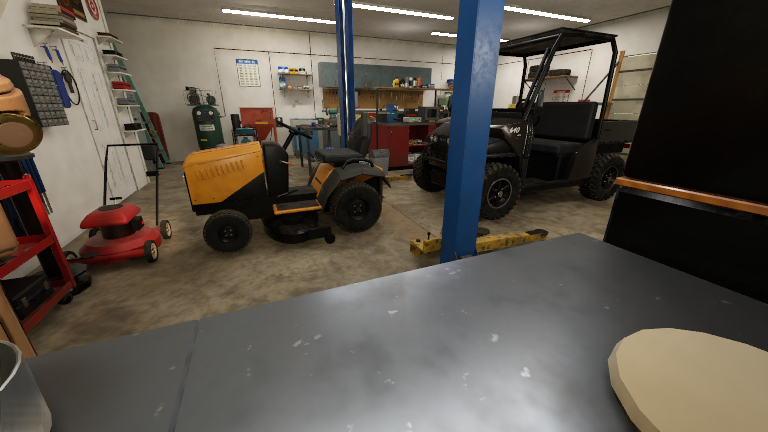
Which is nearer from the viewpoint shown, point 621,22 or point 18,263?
point 18,263

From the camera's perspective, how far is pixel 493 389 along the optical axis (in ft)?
1.08

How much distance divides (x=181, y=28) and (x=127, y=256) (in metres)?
6.20

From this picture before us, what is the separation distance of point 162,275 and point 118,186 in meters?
2.65

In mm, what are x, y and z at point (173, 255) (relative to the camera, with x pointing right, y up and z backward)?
(-1826, -343, -2575)

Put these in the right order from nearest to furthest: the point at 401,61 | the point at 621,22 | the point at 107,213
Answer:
the point at 107,213
the point at 621,22
the point at 401,61

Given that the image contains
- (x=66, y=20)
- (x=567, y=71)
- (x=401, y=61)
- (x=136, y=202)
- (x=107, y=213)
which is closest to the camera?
(x=107, y=213)

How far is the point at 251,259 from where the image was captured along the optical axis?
2.51 metres

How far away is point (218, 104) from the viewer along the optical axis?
6.50 metres

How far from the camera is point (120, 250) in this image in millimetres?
2356

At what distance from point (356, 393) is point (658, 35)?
815.7cm

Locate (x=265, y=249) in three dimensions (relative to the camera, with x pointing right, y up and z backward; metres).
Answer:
(-1.072, -0.303, -2.686)

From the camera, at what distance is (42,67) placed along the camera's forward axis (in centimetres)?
254.9

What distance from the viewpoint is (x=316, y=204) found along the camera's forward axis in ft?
9.32

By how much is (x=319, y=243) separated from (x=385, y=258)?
0.69 m

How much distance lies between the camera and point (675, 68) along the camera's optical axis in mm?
587

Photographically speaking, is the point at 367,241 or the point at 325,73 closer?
the point at 367,241

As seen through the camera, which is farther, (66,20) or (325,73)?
(325,73)

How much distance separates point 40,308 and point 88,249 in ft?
2.44

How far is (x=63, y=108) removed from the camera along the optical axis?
2756mm

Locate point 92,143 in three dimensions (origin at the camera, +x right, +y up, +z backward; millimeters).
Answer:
(-3406, 847, -3468)

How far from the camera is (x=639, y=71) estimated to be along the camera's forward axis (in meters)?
5.87

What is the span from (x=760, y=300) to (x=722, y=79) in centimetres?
39.6
